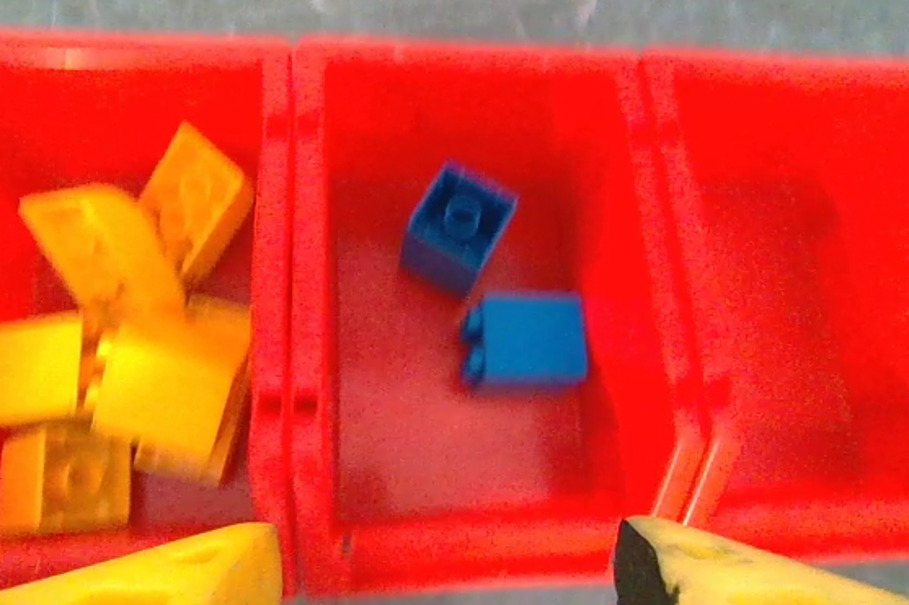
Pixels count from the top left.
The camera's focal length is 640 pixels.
1. What's the z-distance of the small blue square plastic brick at [456, 229] from the camera in cm?
23.9 centimetres
2. What's the sideways correction so the jaws line up with the small blue square plastic brick at [456, 229] in cm?
right: 0.6 centimetres
